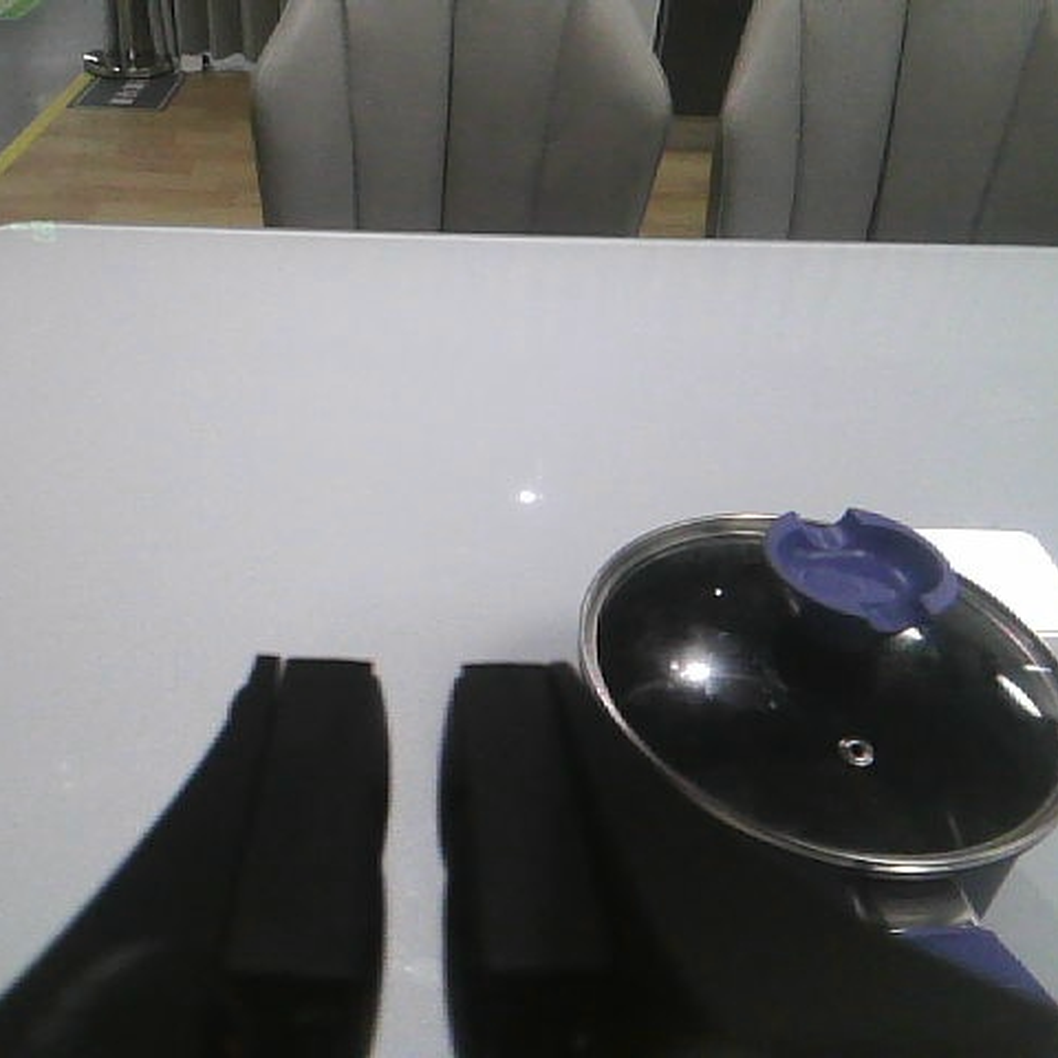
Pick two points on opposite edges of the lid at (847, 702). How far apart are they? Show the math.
Actual span ≈ 17.0 cm
Edge pixels: (651, 536), (1021, 849)
Span in pixels = √((1021 − 651)² + (849 − 536)²) = 485 px
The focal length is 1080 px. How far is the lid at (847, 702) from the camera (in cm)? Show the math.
Depth = focal length × actual span ÷ span in pixels = 1080 × 17.0 ÷ 485 = 37.9 cm
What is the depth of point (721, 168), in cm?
122.6
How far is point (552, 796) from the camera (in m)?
0.093
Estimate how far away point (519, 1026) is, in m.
0.079
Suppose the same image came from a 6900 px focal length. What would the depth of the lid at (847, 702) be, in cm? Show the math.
Depth = focal length × actual span ÷ span in pixels = 6900 × 17.0 ÷ 485 = 241.9 cm
